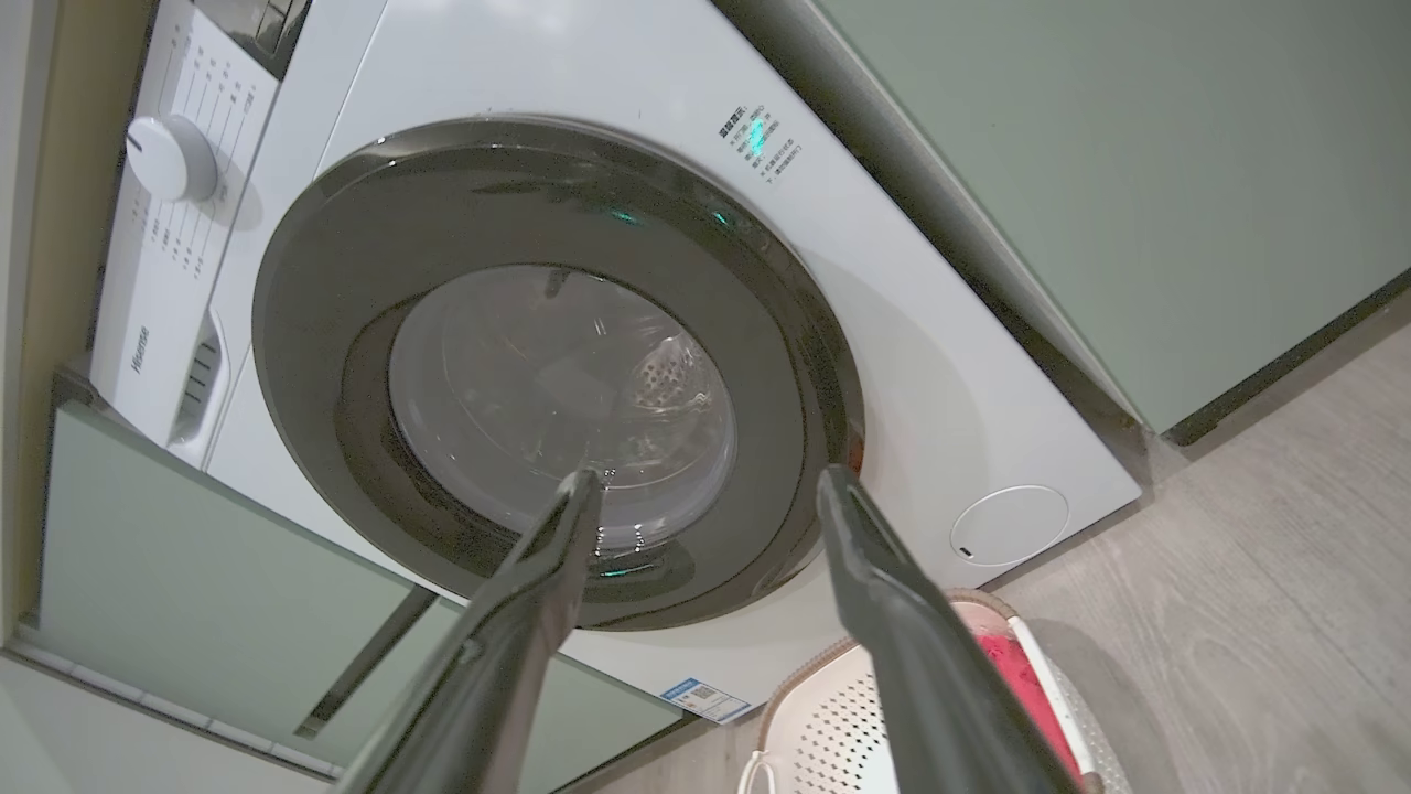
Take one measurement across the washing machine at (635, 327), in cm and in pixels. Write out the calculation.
Physical size ≈ 85.0 cm
Edge pixels: (140, 91), (1069, 534)
Apparent size = √((1069 - 140)² + (534 - 91)²) = 1029 px
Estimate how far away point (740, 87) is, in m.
0.32
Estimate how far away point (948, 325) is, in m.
0.41
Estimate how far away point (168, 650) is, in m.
0.68
